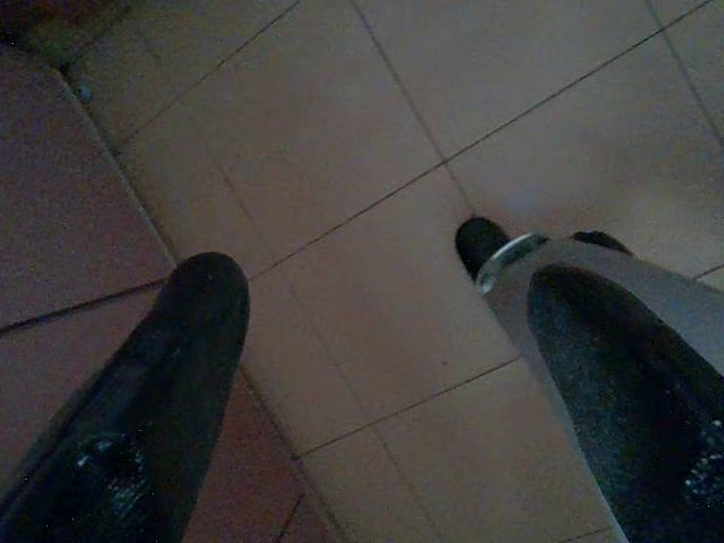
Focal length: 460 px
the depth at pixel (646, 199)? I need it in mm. 563
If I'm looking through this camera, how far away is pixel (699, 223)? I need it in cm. 55.5
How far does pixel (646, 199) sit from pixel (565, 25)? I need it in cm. 23.8
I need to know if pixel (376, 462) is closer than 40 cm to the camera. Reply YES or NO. NO
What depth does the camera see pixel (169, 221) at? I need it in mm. 687
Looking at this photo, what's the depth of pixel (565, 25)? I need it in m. 0.554
